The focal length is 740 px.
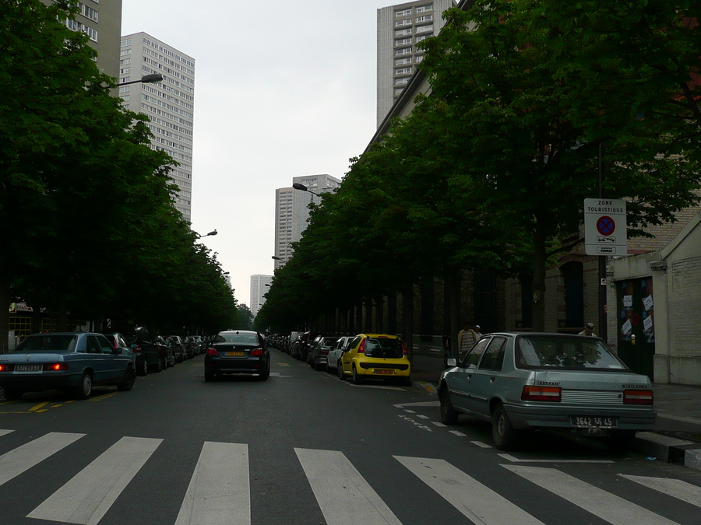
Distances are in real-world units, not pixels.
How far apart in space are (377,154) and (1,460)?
65.7 feet

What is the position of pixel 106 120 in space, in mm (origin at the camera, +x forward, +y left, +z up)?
(19874, 6533, 3813)

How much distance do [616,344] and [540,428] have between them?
51.8 feet

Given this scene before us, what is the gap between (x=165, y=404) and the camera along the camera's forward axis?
14.4 meters

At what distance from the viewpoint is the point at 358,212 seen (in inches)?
1096

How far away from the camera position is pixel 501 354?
32.7 feet

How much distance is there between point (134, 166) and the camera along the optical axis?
68.9ft

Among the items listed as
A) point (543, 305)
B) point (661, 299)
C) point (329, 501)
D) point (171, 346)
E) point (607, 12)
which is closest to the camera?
point (329, 501)

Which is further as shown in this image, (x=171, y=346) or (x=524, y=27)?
(x=171, y=346)

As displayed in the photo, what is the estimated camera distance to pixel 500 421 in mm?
9467

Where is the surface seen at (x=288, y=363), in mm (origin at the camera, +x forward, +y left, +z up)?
(39508, 3289, -5376)

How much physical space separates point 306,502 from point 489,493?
1693 mm

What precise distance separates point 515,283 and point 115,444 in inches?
1109

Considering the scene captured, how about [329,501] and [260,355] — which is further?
[260,355]

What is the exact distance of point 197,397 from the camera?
16.1 metres

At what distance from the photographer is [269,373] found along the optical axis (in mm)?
26839

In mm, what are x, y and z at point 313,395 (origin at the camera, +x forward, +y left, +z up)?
(17150, 853, -3069)

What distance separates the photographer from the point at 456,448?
9440 mm

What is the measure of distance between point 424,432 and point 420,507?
201 inches

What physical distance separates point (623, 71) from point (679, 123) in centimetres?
107

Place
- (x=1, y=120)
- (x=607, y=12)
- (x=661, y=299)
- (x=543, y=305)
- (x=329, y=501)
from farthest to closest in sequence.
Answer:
(x=661, y=299), (x=543, y=305), (x=1, y=120), (x=607, y=12), (x=329, y=501)

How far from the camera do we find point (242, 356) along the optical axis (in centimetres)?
2160

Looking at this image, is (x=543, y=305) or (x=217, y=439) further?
(x=543, y=305)
